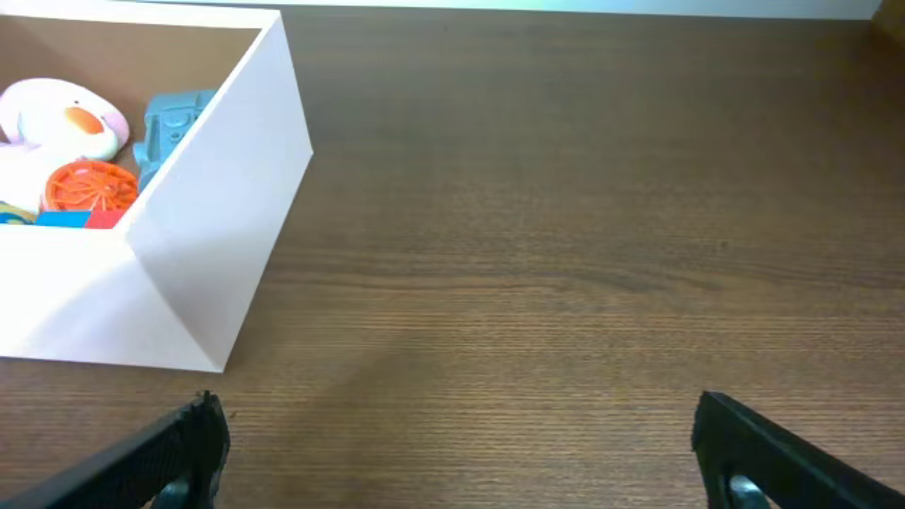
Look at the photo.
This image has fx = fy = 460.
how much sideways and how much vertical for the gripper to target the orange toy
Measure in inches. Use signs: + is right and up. -7.7, 0.1
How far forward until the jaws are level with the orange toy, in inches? 6.5
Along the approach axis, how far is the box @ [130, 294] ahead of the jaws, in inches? 3.2
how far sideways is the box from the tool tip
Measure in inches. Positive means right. -4.8
